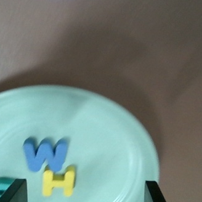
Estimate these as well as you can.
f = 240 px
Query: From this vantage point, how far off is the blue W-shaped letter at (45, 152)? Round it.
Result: 22 centimetres.
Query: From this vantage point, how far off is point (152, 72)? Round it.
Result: 21 centimetres.
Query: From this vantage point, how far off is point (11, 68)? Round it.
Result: 19 centimetres.
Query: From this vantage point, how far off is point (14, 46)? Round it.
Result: 19 centimetres.
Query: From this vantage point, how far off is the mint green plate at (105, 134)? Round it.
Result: 22 centimetres.
